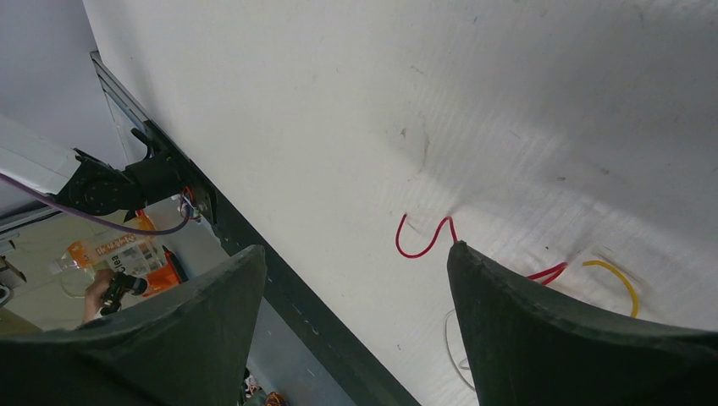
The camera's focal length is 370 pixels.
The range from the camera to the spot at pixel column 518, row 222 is 7 inches.
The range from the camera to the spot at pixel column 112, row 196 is 19 inches.
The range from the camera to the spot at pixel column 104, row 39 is 21 inches.
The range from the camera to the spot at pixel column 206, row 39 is 13 inches.
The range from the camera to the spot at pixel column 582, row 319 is 3 inches.
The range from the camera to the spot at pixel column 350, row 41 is 8 inches.
